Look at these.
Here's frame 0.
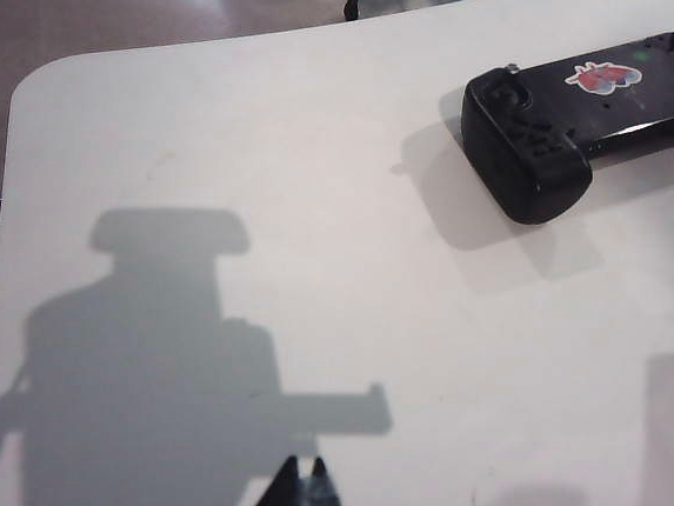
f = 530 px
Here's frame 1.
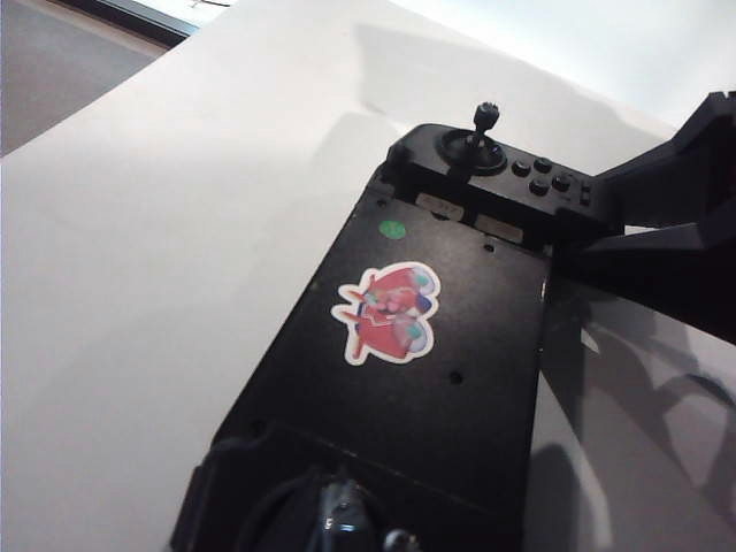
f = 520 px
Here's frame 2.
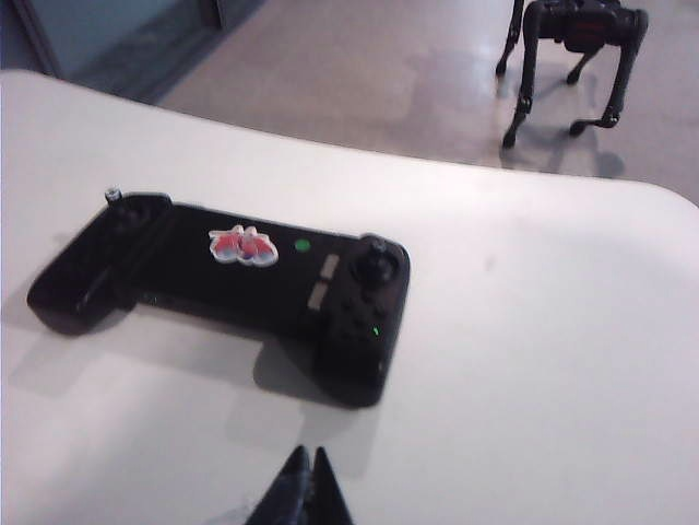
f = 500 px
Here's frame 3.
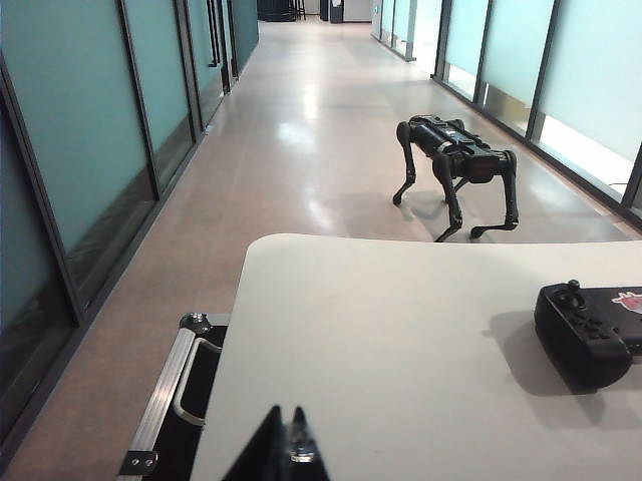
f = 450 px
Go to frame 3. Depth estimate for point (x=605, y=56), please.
About 2.353 meters.
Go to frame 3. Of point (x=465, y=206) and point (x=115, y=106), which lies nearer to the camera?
Point (x=115, y=106).
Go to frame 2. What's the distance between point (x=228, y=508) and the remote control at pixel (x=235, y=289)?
About 0.119 meters.
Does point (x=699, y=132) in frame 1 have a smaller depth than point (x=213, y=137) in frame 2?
Yes.
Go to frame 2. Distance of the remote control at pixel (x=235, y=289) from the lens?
About 0.302 meters.
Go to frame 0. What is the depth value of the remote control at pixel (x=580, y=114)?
About 0.335 meters.
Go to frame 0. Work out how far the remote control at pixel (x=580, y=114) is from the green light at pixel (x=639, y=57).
About 0.080 meters.
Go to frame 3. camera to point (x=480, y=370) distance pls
About 0.404 meters.
